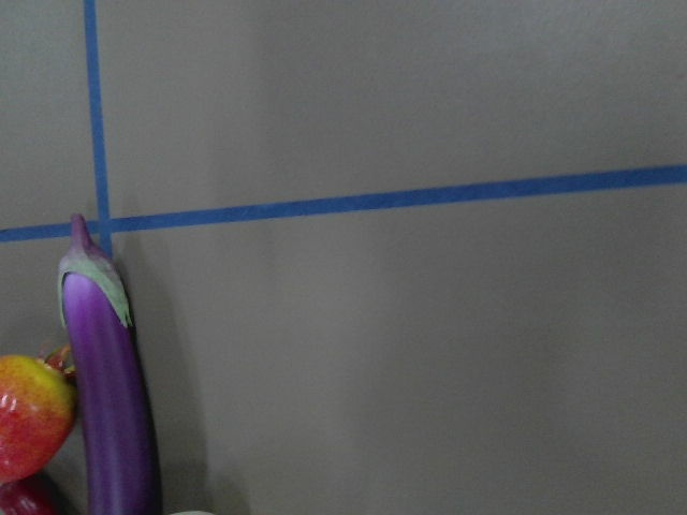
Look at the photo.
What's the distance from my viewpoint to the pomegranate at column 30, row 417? 0.300 metres
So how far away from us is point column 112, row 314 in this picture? 0.323 metres
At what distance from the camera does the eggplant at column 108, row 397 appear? 0.316 metres
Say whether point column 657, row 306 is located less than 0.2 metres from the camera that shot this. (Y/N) N
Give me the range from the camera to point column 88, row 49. 0.355 metres
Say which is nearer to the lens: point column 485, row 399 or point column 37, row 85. point column 485, row 399
